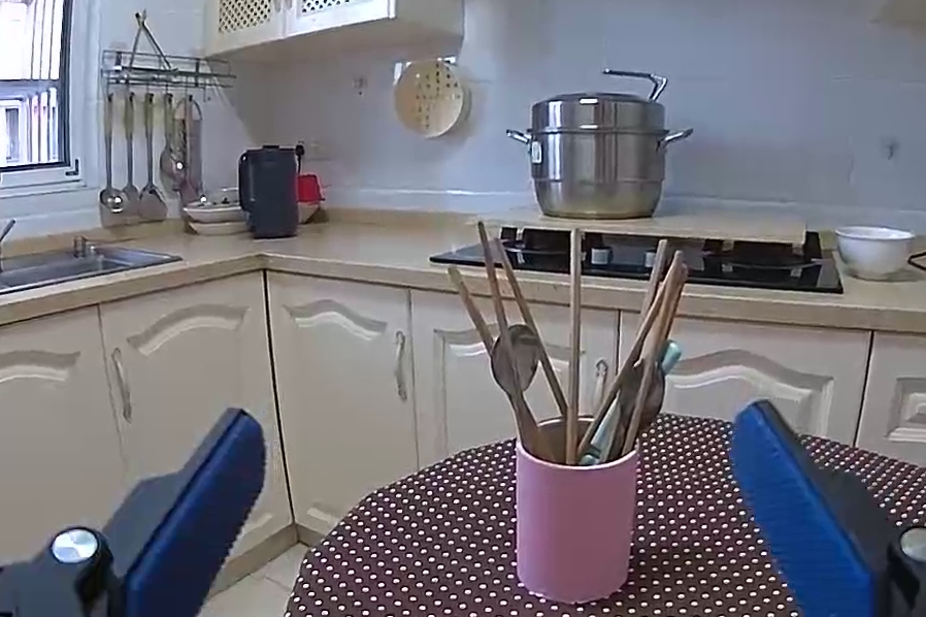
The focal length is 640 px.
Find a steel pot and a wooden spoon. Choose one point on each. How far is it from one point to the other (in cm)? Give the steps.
Steel pot: pixel (598, 155), depth ≈ 120.0 cm
Wooden spoon: pixel (515, 356), depth ≈ 41.1 cm
Offset in the image plane ≈ 30.2 cm
Depth offset = 120.0 - 41.1 = 78.9 cm
Distance = √(offset in the image plane² + depth offset²) = √(30.2² + 78.9²) = 84.5 cm
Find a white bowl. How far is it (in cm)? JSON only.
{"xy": [874, 253], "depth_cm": 94.7}
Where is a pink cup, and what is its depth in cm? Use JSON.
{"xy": [575, 523], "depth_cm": 36.8}
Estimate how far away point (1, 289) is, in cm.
90.2
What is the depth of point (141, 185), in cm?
161.5
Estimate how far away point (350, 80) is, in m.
1.903
